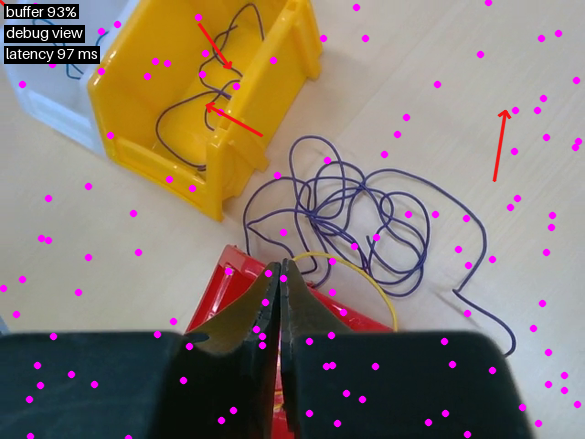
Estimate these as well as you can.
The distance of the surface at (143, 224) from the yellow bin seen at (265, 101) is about 15.4 centimeters.
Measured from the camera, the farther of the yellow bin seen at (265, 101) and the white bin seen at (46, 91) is the white bin.
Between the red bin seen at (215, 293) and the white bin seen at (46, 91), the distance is 26.1 centimeters.
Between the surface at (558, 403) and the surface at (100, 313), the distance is 33.6 centimeters.
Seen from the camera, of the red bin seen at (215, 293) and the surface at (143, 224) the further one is the surface at (143, 224).
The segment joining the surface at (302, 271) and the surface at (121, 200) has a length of 18.0 centimeters.
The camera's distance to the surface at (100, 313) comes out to 30.6 centimeters.
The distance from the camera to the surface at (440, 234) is 24.7 centimeters.
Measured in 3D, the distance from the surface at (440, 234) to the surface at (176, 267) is 20.4 centimeters.
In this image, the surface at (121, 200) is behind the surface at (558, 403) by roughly 11.4 centimeters.
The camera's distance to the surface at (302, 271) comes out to 26.7 centimeters.
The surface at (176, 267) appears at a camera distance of 29.5 centimeters.
